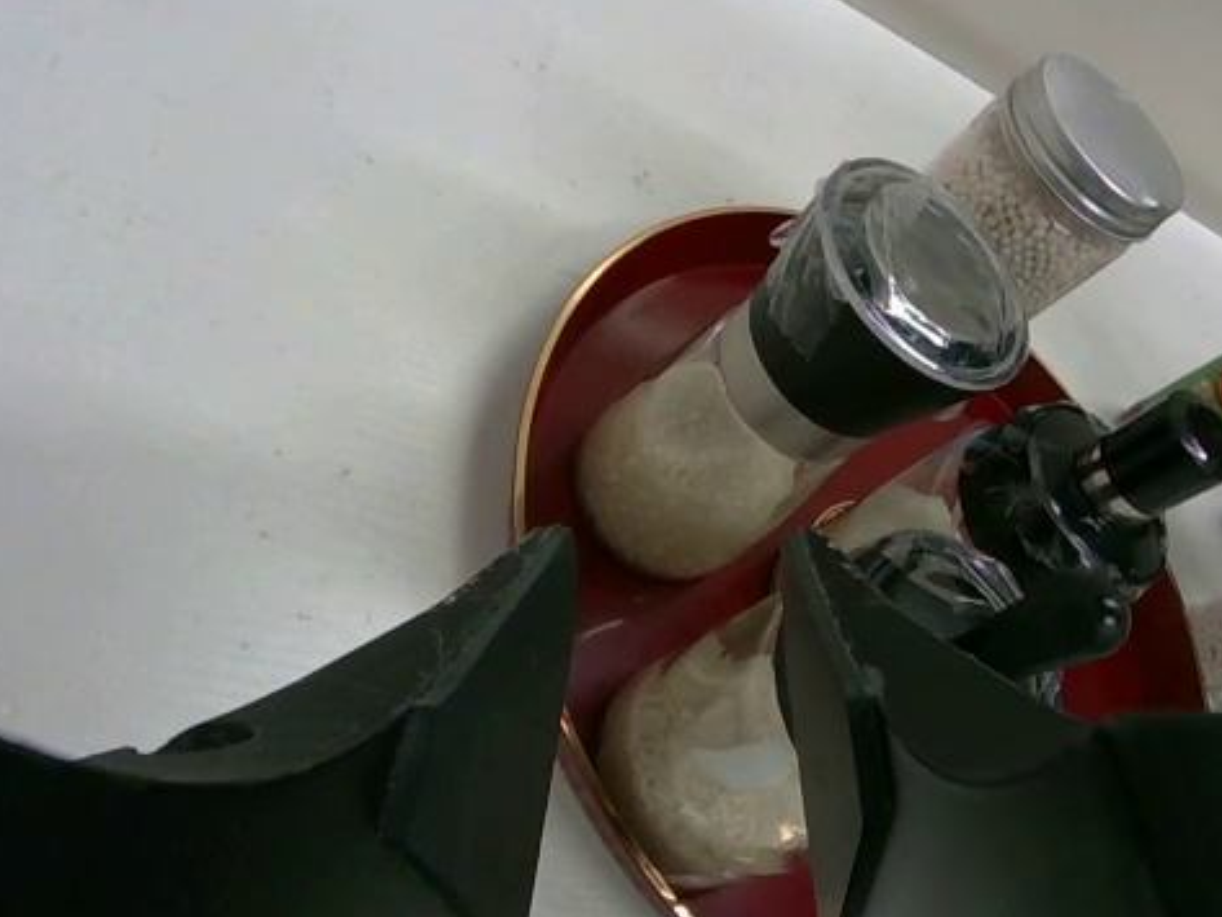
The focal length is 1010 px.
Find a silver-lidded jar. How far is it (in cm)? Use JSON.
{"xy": [1063, 166], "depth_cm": 26.7}
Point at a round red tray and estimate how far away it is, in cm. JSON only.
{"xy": [670, 280], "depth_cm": 37.6}
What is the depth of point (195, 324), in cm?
27.4
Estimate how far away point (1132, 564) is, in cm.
25.5
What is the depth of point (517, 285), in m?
0.34
